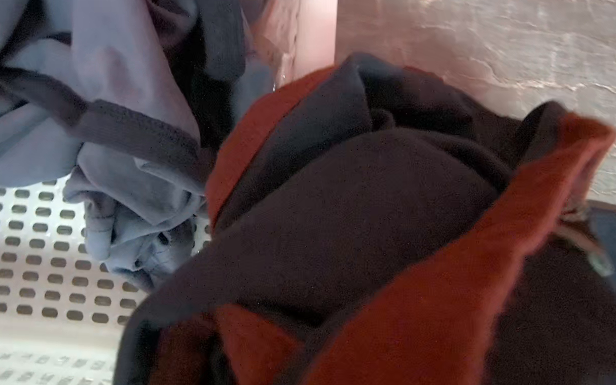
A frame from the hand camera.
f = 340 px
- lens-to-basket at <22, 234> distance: 20.3 centimeters
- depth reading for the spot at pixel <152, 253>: 18.7 centimeters
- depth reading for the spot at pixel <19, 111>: 14.3 centimeters
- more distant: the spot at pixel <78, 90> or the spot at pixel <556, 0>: the spot at pixel <556, 0>
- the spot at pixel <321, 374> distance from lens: 6.3 centimeters
